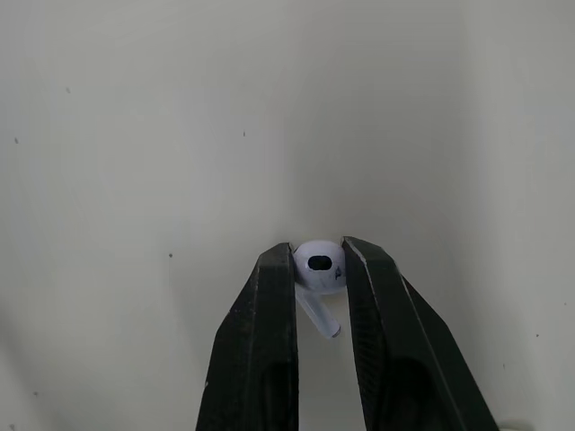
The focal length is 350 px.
Prompt: camera to the surface at (165,281) distance pls
Measure in cm. Number only.
Response: 11.4

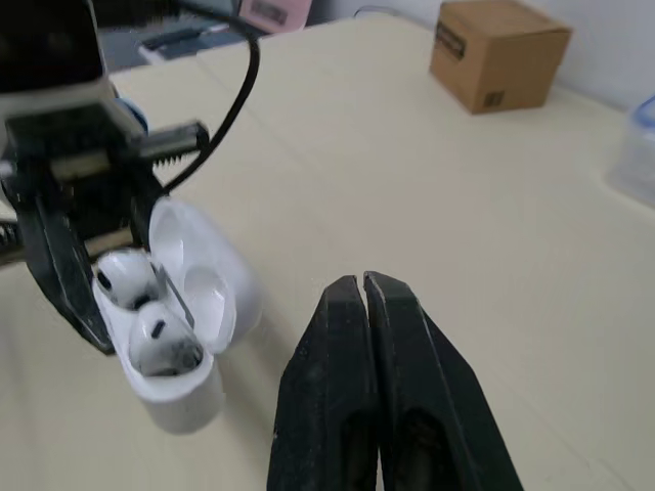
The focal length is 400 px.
Prompt: camera to the surface at (469,107) distance pls
Measure in cm. Number only.
Response: 52.4

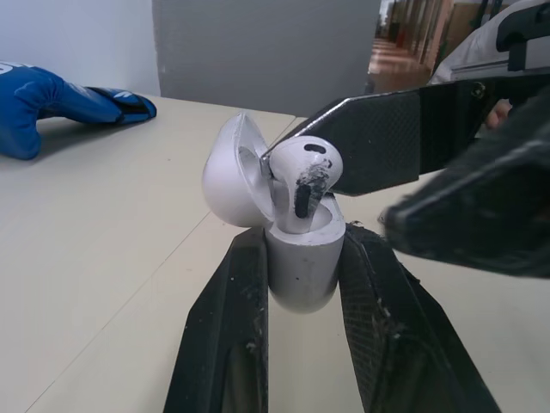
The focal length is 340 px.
Prompt: camera to the surface at (139,299) distance pls
Measure in cm. Number only.
Response: 23.1

